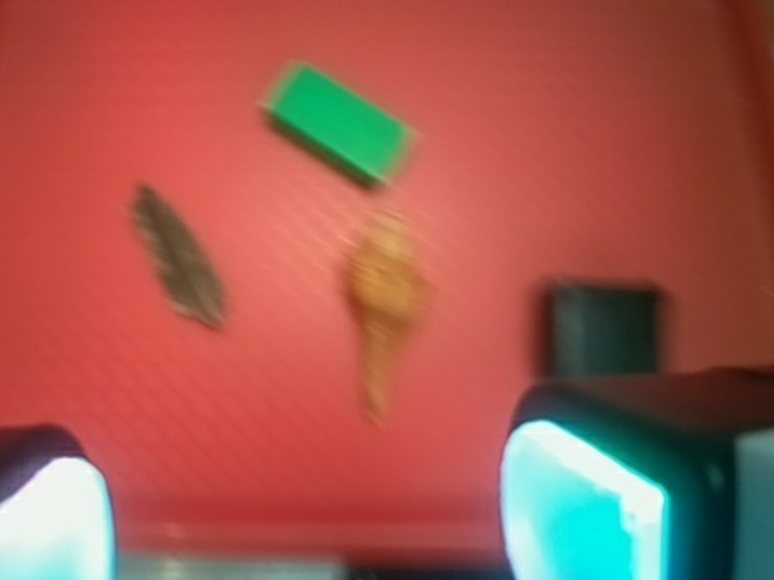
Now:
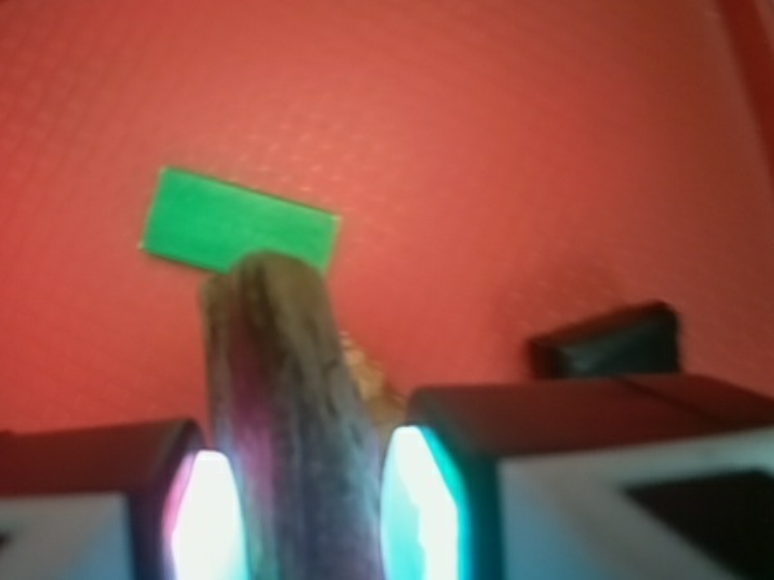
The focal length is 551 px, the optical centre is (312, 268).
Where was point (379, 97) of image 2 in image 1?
[471, 78]
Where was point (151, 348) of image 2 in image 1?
[246, 191]
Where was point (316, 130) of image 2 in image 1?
[418, 85]
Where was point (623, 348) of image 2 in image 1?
[612, 302]
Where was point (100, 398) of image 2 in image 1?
[194, 214]
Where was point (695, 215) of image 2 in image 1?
[698, 243]
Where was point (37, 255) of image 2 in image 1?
[192, 101]
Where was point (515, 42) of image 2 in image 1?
[582, 74]
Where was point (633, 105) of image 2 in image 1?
[663, 145]
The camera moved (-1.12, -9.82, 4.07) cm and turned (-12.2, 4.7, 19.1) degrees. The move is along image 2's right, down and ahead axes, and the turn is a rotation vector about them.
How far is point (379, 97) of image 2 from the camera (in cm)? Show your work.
Same point in image 1: (471, 78)
Lens distortion: small
Corrected for the turn = (471, 78) rotated by (12.2, -4.7, -19.1) degrees = (341, -100)
Disparity in y = -100 − 97 = -197 px
Pixels from centre = -100 − 268 = -368 px
Depth = (focal length × move down − pixels from centre × move ahead) / disparity = (551 × (-9.82) − (-368) × 4.07) / (-197) = (-5410.82 − (-1497.76)) / (-197) = -3913.06 / (-197) = 19.9 cm
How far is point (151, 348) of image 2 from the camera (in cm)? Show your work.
Same point in image 1: (246, 191)
Lens distortion: small
Corrected for the turn = (246, 191) rotated by (12.2, -4.7, -19.1) degrees = (152, 102)
Disparity in y = 102 − 348 = -246 px
Pixels from centre = 102 − 268 = -166 px
Depth = (focal length × move down − pixels from centre × move ahead) / disparity = (551 × (-9.82) − (-166) × 4.07) / (-246) = (-5410.82 − (-675.62)) / (-246) = -4735.2 / (-246) = 19.2 cm
